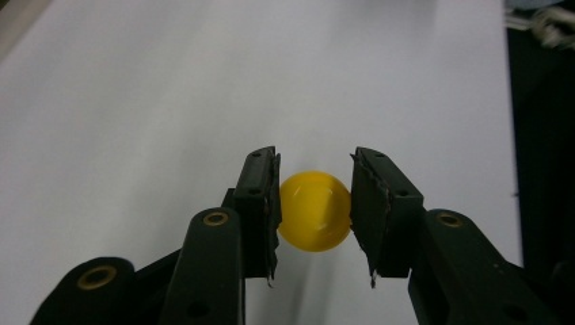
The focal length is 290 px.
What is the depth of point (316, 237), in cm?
8.7
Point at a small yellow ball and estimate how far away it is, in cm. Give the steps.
Pixel: (315, 209)
Edge pixels: (314, 171), (314, 251)
Size in the image = 251 − 171 = 80 px
Physical size ≈ 2.5 cm
Distance from the camera = focal length × physical size ÷ size in the image = 290 × 2.5 ÷ 80 = 9.1 cm
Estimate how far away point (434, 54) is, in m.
0.196
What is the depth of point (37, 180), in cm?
15.3
